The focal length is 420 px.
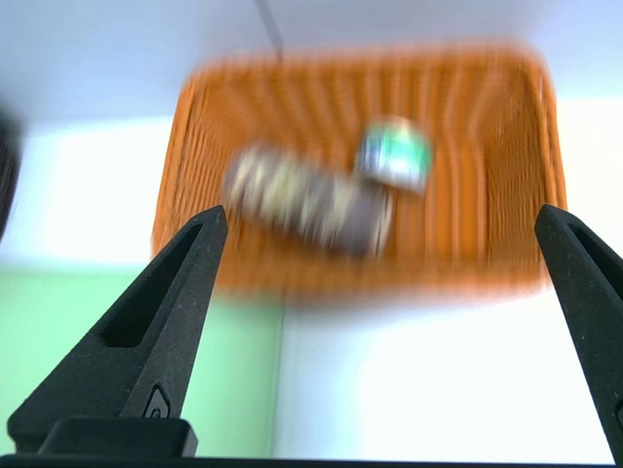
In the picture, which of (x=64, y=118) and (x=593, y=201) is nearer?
(x=593, y=201)

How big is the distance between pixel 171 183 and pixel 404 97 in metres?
0.206

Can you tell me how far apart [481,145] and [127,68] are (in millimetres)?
340

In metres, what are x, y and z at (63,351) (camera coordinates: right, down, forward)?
(-0.227, 0.108, 0.402)

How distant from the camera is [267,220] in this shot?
0.372 meters

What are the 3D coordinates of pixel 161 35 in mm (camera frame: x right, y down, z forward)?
(-125, -167, 367)

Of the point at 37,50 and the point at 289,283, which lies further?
the point at 37,50

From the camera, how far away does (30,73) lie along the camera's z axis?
0.419 m

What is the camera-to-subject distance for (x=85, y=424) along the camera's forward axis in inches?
2.53

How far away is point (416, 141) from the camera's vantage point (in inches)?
15.02

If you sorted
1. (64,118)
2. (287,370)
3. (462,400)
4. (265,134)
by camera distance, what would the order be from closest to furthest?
(462,400) < (287,370) < (265,134) < (64,118)

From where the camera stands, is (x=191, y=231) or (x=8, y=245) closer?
(x=191, y=231)

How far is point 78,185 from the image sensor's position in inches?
18.30

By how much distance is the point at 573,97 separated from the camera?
0.404m

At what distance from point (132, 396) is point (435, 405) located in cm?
31.3

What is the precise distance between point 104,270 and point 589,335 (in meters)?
0.422

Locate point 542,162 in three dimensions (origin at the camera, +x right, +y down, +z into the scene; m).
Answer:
(0.163, -0.050, 0.285)

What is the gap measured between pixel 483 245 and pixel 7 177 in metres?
0.488

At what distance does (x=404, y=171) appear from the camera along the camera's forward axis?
1.233ft

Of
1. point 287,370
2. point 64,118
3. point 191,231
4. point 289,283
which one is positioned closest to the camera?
point 191,231

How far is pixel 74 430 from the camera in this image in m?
0.064

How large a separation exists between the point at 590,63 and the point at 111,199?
0.481 m

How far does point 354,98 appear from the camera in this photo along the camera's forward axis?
0.371m
